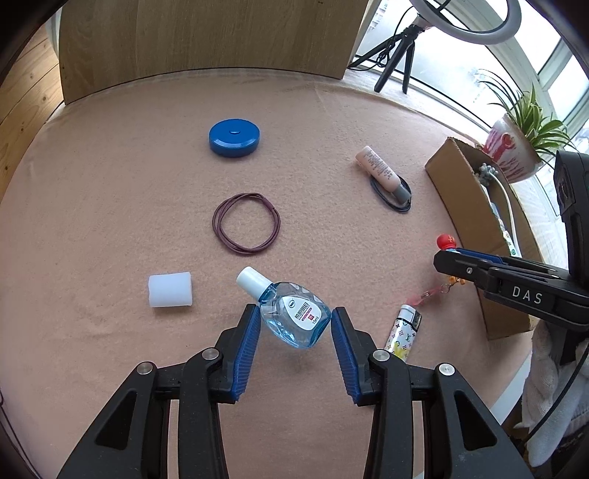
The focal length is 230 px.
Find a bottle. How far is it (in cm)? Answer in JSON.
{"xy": [293, 313], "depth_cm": 11.4}
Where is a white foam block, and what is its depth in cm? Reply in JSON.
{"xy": [168, 290], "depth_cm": 12.4}
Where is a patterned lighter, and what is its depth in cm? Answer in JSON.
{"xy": [404, 331], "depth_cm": 15.2}
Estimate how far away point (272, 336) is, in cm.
14.1
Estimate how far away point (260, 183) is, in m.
0.19
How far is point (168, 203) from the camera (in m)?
0.16
